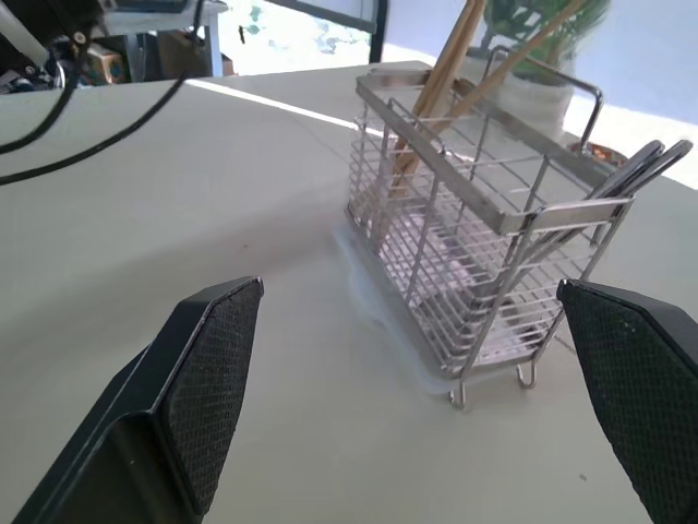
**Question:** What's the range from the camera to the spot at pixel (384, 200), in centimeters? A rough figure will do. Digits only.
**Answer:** 35

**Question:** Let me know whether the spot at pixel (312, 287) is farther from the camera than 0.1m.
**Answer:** Yep.

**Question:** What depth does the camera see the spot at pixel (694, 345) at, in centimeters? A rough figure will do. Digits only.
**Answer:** 7

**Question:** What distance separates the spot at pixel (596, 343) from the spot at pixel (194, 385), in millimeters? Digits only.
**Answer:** 77

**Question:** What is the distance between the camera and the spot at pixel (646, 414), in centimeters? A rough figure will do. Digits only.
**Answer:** 7

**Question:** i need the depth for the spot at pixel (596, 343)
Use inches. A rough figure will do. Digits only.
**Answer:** 3

